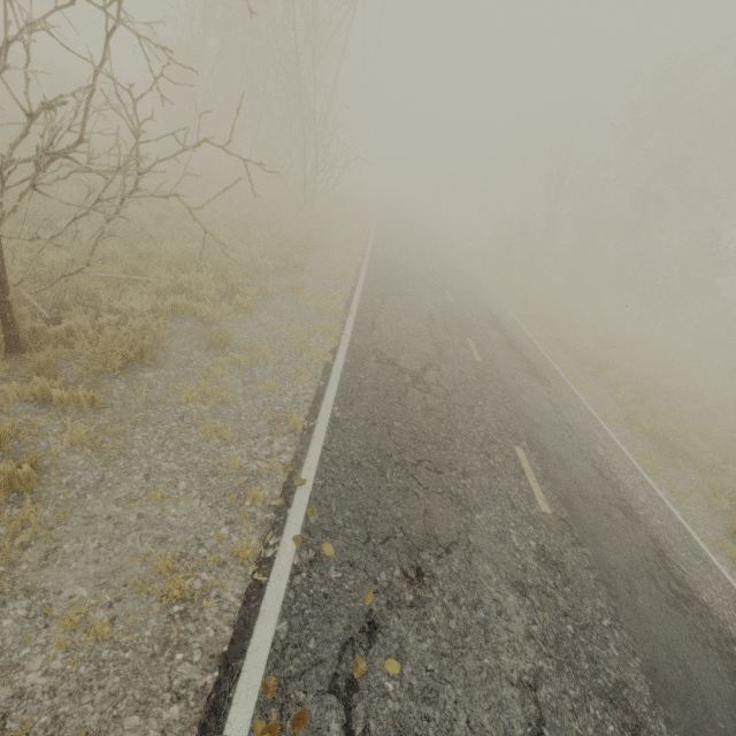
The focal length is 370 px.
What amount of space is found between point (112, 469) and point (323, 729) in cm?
313

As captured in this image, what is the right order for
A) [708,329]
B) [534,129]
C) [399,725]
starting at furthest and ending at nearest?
1. [534,129]
2. [708,329]
3. [399,725]

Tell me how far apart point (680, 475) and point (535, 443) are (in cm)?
517

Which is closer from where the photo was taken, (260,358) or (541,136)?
(260,358)

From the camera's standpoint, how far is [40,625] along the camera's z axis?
2.74 meters

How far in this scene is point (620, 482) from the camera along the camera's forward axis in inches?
290

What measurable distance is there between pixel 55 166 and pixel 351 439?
1162 cm

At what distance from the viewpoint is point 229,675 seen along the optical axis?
110 inches

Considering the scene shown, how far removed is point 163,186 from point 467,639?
1532 centimetres

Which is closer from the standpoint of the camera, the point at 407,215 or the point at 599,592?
the point at 599,592

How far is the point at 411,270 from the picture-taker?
16359 millimetres

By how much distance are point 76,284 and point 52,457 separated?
12.9 feet

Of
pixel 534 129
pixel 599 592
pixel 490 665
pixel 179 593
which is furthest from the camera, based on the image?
pixel 534 129

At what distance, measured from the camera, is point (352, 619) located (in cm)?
337

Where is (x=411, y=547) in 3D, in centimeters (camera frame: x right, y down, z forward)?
(49, 206, 422)

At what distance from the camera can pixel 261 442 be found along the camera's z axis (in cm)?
504

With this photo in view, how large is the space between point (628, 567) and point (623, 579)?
333 millimetres

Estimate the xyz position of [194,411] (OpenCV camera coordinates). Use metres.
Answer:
(-2.38, 0.59, 5.07)

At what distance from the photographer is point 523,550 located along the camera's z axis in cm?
477

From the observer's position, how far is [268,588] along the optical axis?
3383 mm

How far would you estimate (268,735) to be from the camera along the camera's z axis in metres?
2.56

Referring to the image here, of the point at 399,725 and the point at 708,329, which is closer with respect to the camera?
the point at 399,725

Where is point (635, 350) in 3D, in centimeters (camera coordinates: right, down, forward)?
(1544, -103, 2125)
